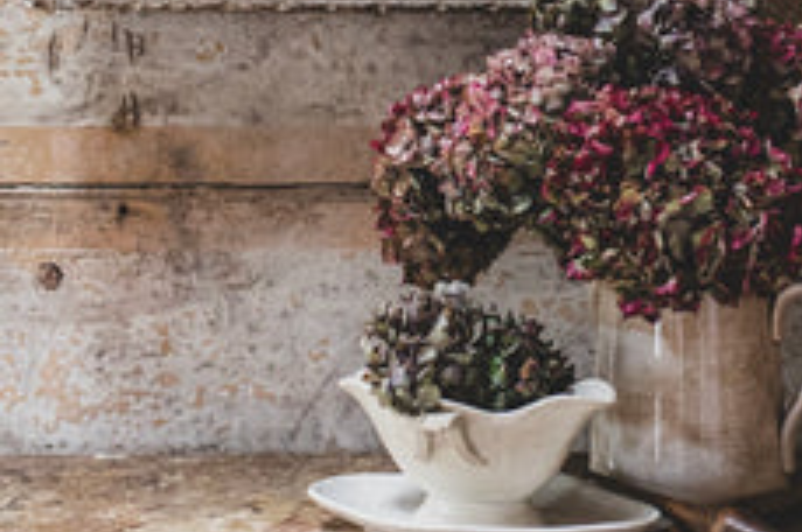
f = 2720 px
Of the spot at pixel (299, 421) and the dried hydrangea bouquet, the one sitting further away is the spot at pixel (299, 421).
Comparing the spot at pixel (446, 40) and the spot at pixel (604, 211), the more distant object is the spot at pixel (446, 40).
The small white bowl has a depth from the camera of 1.62 m.
The camera depth at the dried burgundy flower head at (674, 201) is 1.61 m.
distance from the small white bowl at (481, 449) to the dried hydrangea bouquet at (695, 183) is roughly 0.21 m
Looking through the camera, the spot at pixel (562, 12) is about 1.71 m away.
